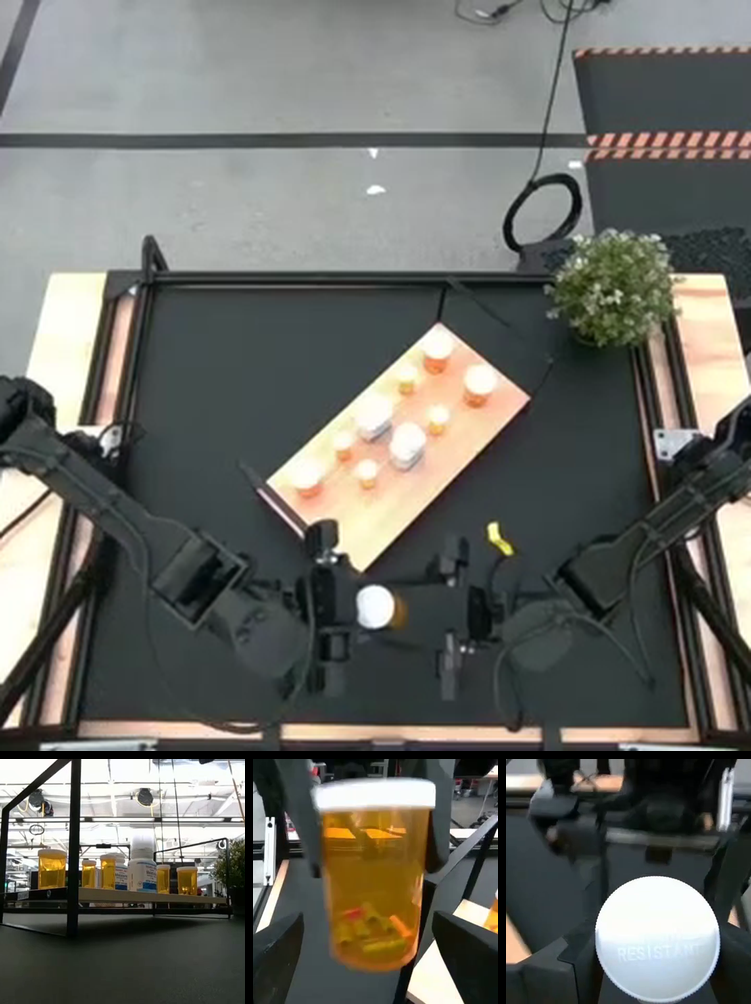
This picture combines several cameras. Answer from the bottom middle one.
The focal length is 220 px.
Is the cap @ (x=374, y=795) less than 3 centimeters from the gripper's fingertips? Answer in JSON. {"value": false}
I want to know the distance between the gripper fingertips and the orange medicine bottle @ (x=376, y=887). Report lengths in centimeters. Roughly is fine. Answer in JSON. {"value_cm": 3}
